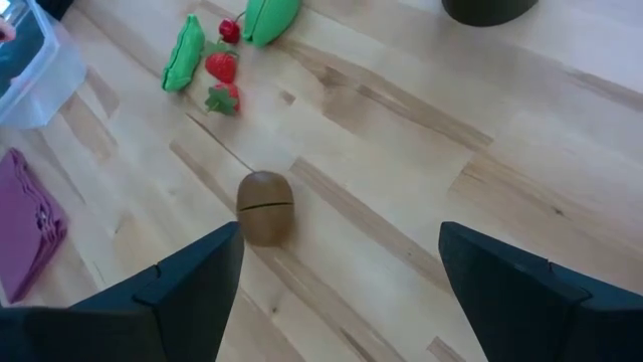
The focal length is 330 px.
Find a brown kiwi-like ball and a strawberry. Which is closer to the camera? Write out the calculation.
Brown kiwi-like ball: at (264, 194), depth ≈ 26.9 cm
Strawberry: at (222, 102), depth ≈ 33.5 cm
Comparison: 26.9 < 33.5
Closer: brown kiwi-like ball
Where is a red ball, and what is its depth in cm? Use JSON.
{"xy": [228, 28], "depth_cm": 36.9}
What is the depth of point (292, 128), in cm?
32.4
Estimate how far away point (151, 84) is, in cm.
42.8
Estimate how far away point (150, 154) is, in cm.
39.7
